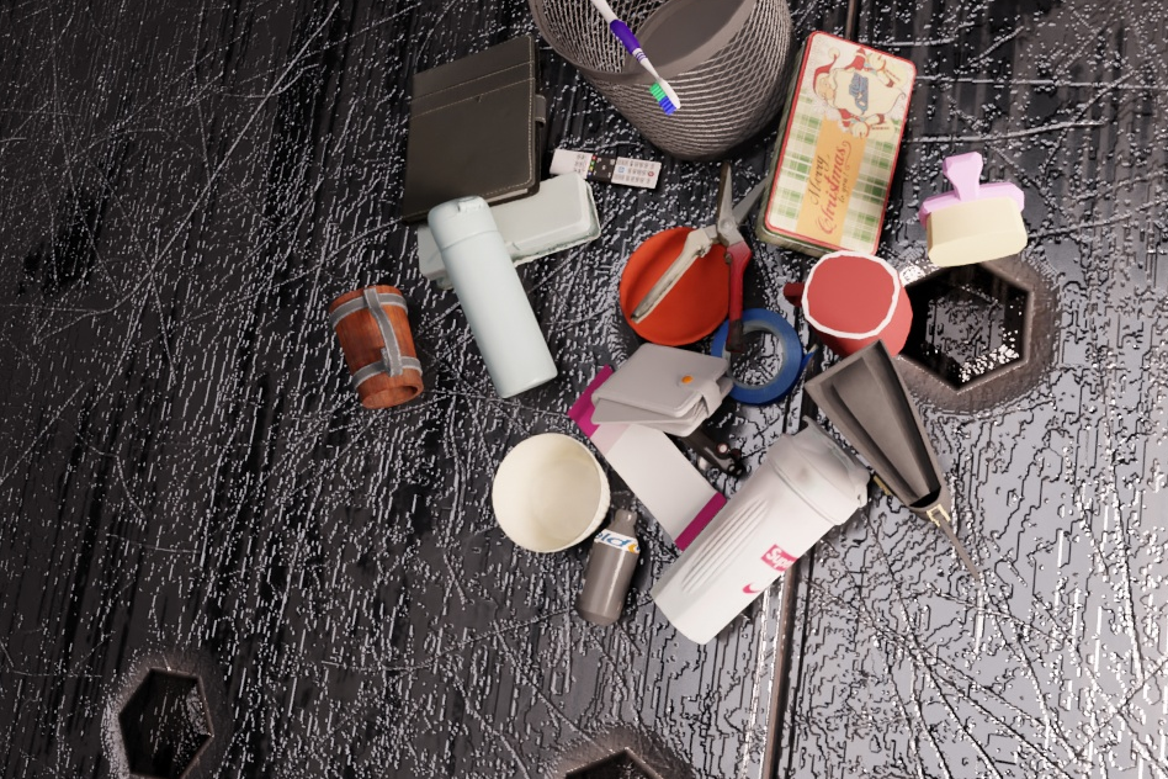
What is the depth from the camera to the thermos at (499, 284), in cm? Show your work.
Edges: (452, 200), (530, 390)
Physical size across the line of sight ≈ 20.8 cm
Apparent size = √((530 − 452)² + (390 − 200)²) = 205 px
Focal length ≈ 1130 px
Distance = focal length × physical size / apparent size = 1130 × 20.8 / 205 = 114.7 cm
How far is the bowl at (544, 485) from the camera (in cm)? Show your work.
Edges: (549, 432), (549, 553)
Physical size across the line of sight ≈ 11.9 cm
Apparent size = 553 − 432 = 121 px
Distance = focal length × physical size / apparent size = 1130 × 11.9 / 121 = 111.1 cm
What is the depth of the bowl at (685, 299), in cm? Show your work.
Edges: (675, 227), (675, 347)
Physical size across the line of sight ≈ 12.0 cm
Apparent size = 347 − 227 = 120 px
Distance = focal length × physical size / apparent size = 1130 × 12.0 / 120 = 113.0 cm
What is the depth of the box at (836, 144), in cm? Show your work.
Edges: (862, 44), (812, 255)
Physical size across the line of sight ≈ 20.7 cm
Apparent size = √((862 − 812)² + (255 − 44)²) = 217 px
Distance = focal length × physical size / apparent size = 1130 × 20.7 / 217 = 107.8 cm
